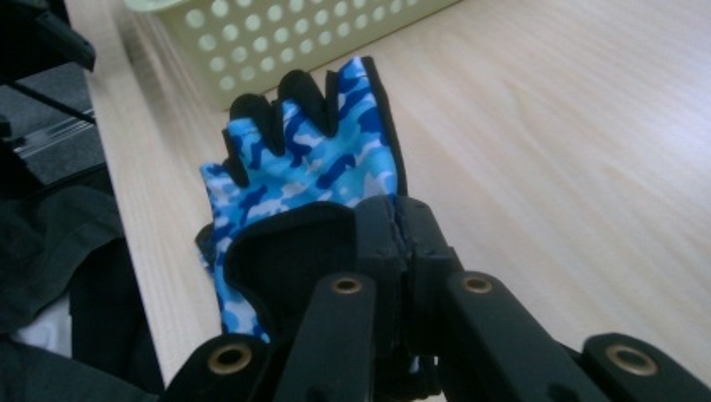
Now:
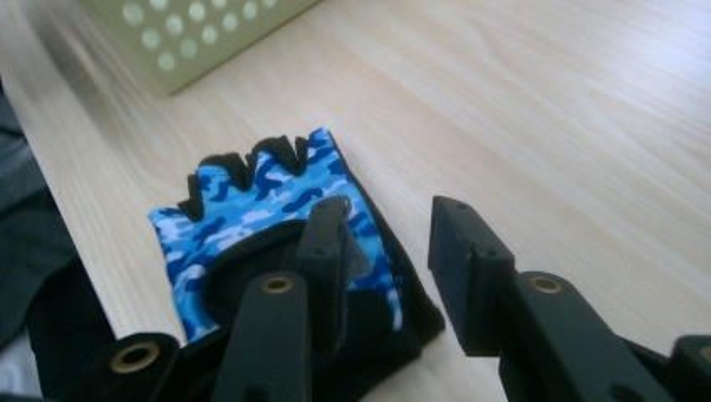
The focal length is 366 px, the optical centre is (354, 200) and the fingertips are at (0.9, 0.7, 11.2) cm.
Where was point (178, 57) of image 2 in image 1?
[237, 79]
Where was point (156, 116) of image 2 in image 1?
[210, 127]
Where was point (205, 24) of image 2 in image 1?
[266, 54]
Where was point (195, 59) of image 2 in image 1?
[251, 83]
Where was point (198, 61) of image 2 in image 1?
[253, 85]
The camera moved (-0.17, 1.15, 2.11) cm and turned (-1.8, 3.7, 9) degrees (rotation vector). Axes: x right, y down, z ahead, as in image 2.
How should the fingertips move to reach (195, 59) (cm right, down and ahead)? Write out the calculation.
Match in image 1: (251, 83)
Lens distortion: small
Without the rotation = (251, 83) rotated by (1.8, -3.7, -9) degrees = (205, 88)
Disparity in y = 88 - 59 = 29 px
Pixels from centre = 88 - 200 = -112 px
Depth = (focal length · move down - pixels from centre · move ahead) / disparity = (366 · 1.15 - (-112) · 2.11) / 29 = (420.9 - (-236.32)) / 29 = 657.22 / 29 = 22.7 cm
Right of the camera ≈ -10.0 cm
Down from the camera ≈ -8.9 cm
From the fingertips = (right, down, depth) - fingertips = (-10.0, -8.9, 22.7) - (0.9, 0.7, 11.2) = (-10.9, -9.6, 11.5) cm
Is that point where the fingertips would close? no
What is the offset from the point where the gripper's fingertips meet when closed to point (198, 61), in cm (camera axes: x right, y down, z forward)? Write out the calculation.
Match in image 1: (253, 85)
Lens distortion: small
Without the rotation = (253, 85) rotated by (1.8, -3.7, -9) degrees = (208, 89)
Disparity in y = 89 - 61 = 28 px
Pixels from centre = 89 - 200 = -111 px
Depth = (focal length · move down - pixels from centre · move ahead) / disparity = (366 · 1.15 - (-111) · 2.11) / 28 = (420.9 - (-234.21)) / 28 = 655.11 / 28 = 23.4 cm
Right of the camera ≈ -10.1 cm
Down from the camera ≈ -9.0 cm
From the fingertips = (right, down, depth) - fingertips = (-10.1, -9.0, 23.4) - (0.9, 0.7, 11.2) = (-11.0, -9.7, 12.2) cm
Is that point where the fingertips would close? no
